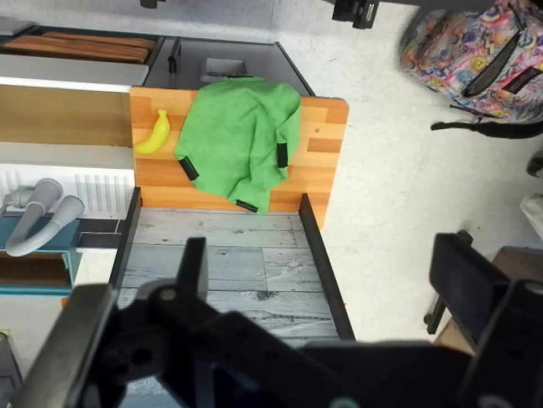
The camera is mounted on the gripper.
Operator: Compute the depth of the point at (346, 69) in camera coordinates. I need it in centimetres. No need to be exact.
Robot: 127
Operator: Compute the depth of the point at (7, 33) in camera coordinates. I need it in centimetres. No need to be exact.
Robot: 93
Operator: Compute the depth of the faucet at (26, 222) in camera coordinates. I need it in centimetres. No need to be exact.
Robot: 66
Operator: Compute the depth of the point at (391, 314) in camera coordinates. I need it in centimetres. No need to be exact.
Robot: 184
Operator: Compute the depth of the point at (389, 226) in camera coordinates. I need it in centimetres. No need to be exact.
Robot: 159
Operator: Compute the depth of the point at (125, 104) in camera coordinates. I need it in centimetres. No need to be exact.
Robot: 80
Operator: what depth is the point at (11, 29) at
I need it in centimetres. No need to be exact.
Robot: 97
